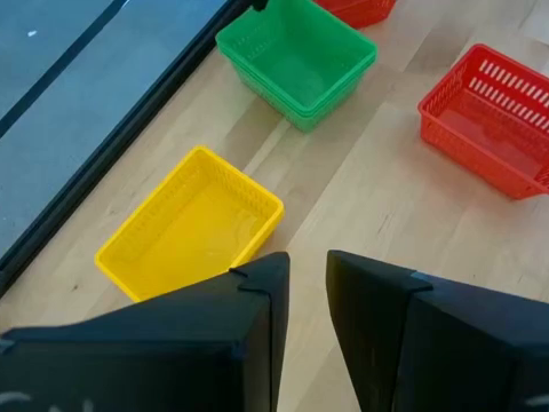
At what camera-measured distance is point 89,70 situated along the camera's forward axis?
1476 mm

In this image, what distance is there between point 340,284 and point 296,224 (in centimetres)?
31.7

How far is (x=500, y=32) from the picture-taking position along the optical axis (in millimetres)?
492

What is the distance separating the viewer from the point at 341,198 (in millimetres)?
415

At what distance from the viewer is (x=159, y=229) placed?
0.380 meters

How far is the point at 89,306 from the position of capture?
1.268 ft

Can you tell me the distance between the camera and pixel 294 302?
375 mm

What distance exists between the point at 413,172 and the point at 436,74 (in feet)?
0.483

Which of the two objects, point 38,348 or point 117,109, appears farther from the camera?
point 117,109

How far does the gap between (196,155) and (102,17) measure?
5.325 feet

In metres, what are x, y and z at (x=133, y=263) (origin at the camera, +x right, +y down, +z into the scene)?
(-0.142, 0.058, 0.368)

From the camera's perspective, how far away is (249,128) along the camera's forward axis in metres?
0.458

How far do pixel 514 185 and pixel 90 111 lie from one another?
4.662 feet

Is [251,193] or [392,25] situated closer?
[251,193]

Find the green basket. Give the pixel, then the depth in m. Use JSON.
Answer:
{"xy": [295, 57], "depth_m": 0.474}

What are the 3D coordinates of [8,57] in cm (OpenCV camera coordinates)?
(-115.3, -64.2, 158.0)

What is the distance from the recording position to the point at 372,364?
0.231 feet

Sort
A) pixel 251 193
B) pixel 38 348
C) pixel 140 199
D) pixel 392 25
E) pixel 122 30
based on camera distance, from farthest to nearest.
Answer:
pixel 122 30 > pixel 392 25 > pixel 140 199 > pixel 251 193 > pixel 38 348
